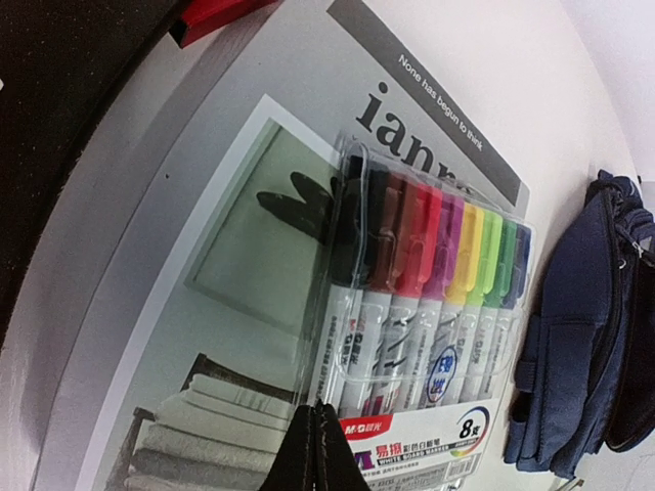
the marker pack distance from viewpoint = 0.11 m
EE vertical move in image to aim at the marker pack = up
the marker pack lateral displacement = 0.03 m to the right
